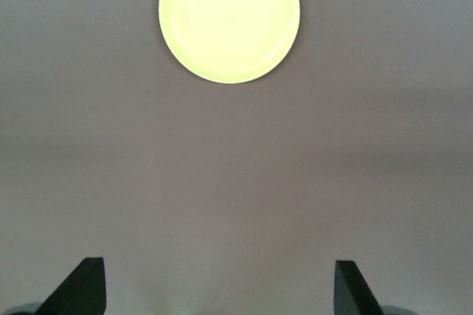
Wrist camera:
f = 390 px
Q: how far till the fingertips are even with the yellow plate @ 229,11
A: That'd be 38.1 cm.
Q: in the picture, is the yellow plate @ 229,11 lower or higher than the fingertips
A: The yellow plate @ 229,11 is higher in the picture.
